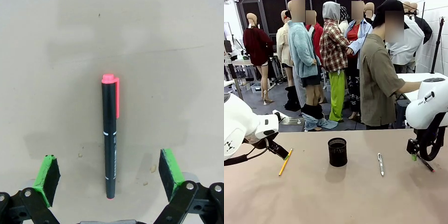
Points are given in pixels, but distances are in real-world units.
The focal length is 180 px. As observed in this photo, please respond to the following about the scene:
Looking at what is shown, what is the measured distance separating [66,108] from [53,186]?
0.063 m

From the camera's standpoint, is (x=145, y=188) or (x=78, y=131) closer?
(x=78, y=131)

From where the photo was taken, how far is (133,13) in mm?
119

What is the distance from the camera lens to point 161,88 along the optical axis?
0.145 m

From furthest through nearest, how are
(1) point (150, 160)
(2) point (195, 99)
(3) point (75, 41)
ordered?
(1) point (150, 160), (2) point (195, 99), (3) point (75, 41)

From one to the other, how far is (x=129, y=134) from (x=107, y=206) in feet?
0.342

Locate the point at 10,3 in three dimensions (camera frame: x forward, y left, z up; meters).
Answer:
(0.104, 0.077, 0.084)

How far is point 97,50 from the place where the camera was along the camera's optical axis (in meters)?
0.128

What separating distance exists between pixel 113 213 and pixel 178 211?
16.0cm

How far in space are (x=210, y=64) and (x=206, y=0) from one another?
5.8 centimetres

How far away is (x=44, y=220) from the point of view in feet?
0.225

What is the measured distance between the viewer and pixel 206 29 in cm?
12.7

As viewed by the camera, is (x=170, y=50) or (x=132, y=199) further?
(x=132, y=199)

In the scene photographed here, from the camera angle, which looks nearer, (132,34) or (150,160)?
(132,34)

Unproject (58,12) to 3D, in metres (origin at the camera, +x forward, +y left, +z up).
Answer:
(0.113, 0.039, 0.073)

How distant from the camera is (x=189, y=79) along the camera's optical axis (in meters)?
0.144

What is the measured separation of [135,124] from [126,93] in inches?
1.15

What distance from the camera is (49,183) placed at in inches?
4.23

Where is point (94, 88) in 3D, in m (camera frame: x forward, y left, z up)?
(0.139, 0.013, 0.019)

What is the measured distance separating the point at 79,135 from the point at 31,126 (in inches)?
1.69

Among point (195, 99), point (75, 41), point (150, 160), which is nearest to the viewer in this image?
point (75, 41)

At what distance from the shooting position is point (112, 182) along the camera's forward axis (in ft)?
0.559

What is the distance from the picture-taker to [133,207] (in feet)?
0.669
